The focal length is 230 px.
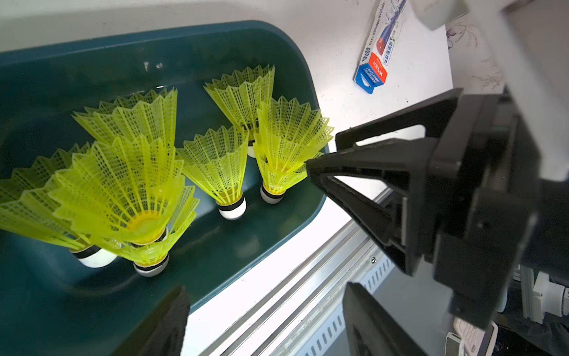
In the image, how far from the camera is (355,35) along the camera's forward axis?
0.322 meters

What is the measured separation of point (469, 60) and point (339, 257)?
51.5 centimetres

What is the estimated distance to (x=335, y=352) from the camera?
347mm

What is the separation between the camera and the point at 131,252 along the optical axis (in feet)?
0.455

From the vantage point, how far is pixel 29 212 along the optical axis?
109 millimetres

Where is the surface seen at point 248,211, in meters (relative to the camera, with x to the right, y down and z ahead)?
(-0.037, 0.032, 0.228)

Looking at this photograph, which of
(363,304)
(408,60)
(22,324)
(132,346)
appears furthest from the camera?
(408,60)

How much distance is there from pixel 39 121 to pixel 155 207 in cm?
9.8

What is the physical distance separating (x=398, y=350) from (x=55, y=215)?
6.18 inches

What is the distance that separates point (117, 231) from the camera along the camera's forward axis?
129 millimetres

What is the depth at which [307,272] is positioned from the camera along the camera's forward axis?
305 millimetres

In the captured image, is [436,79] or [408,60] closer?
[408,60]

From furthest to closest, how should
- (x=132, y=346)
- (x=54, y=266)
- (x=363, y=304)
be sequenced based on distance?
(x=54, y=266) → (x=363, y=304) → (x=132, y=346)

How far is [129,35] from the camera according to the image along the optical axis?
11.9 cm

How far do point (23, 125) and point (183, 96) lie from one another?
107mm

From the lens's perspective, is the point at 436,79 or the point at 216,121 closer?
the point at 216,121

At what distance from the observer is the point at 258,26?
0.162 metres

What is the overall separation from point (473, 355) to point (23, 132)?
2.957 feet

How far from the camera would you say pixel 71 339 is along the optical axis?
0.130 m

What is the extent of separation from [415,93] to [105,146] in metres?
0.476

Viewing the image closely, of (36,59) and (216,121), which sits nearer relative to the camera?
(36,59)

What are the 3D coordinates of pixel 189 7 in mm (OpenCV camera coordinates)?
(-86, -144, 191)

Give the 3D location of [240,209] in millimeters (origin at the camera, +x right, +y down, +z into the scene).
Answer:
(-42, 27, 210)
